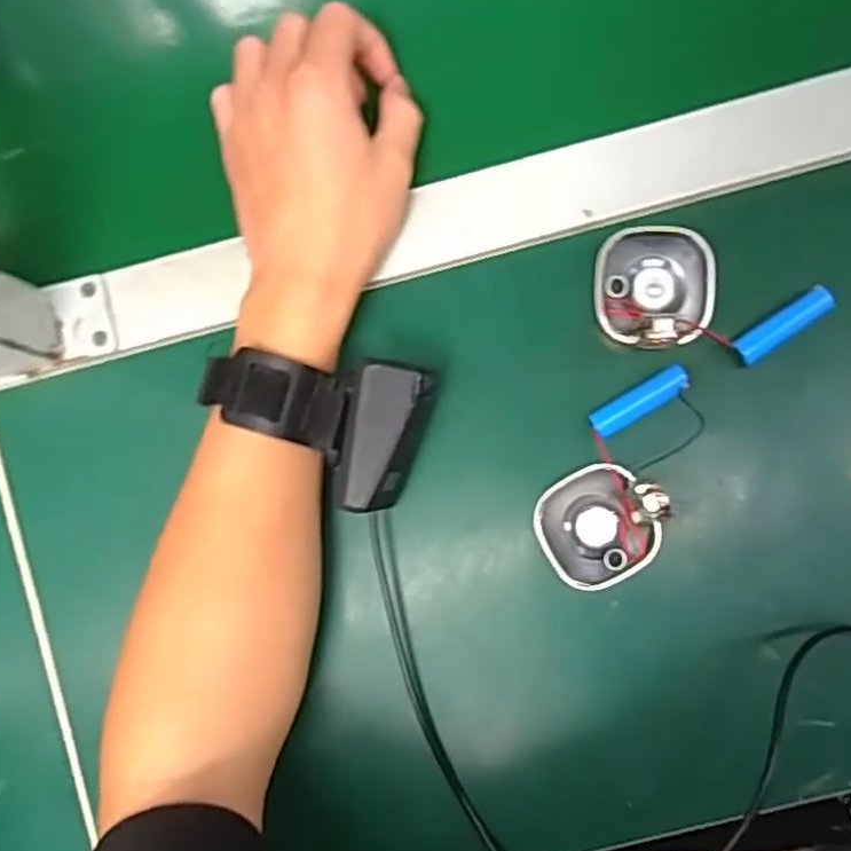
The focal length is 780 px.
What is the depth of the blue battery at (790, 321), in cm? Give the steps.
Edges: (737, 357), (831, 292)
Real size ≈ 5.4 cm
Size in pixels = √((831 - 737)² + (357 - 292)²) = 114 px
Distance from the camera = focal length · real size / size in pixels = 780 · 5.4 / 114 = 36.9 cm
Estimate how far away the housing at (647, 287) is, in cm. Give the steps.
Edges: (593, 287), (716, 287)
Real size ≈ 5.9 cm
Size in pixels = 716 - 593 = 123 px
Distance from the camera = focal length · real size / size in pixels = 780 · 5.9 / 123 = 37.4 cm
